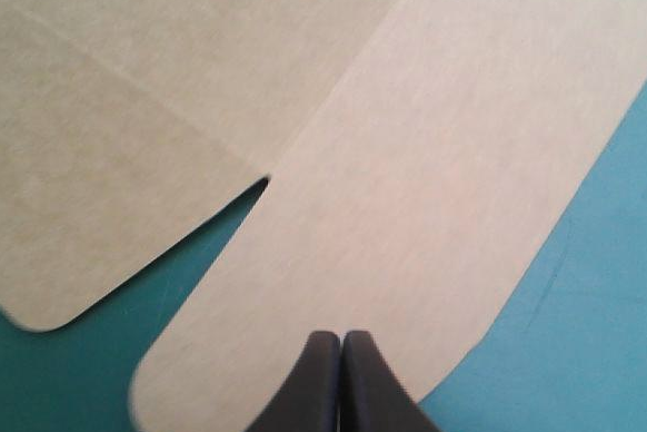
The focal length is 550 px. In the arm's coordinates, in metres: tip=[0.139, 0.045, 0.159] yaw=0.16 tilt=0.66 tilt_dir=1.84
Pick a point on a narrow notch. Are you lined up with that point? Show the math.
Narrow notch: pixel (262, 187)
Going straight down, the gripper lands at: (352, 377)
Error right in the picture ≈ -0.035 m
Error up in the picture ≈ 0.070 m
Picture right, in the arm's axes = (cos(yaw), sin(yaw)) = (cos(0.16), sin(0.16)) = (0.987, 0.159)
Picture up, in the arm's axes = (-sin(yaw), cos(yaw)) = (-0.159, 0.987)
Move = error right · picture right + error up · picture up = -0.035 · (0.987, 0.159) + 0.070 · (-0.159, 0.987) = (-0.046, 0.064) m
Goal = tip + move = (0.139, 0.045) + (-0.046, 0.064) = (0.093, 0.109) m
Length of the move = √((-0.046)² + 0.064²) = 0.079 m
Lined up (within 0.02 m)? 0.079 ≥ 0.02, so no
